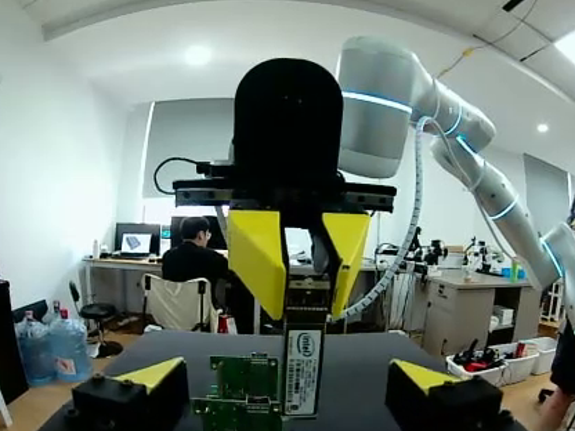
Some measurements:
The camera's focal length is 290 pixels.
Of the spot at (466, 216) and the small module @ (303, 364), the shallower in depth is the small module @ (303, 364).
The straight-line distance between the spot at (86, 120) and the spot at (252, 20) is 6 feet.
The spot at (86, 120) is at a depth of 8 feet.
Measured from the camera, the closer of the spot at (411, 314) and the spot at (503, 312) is the spot at (503, 312).
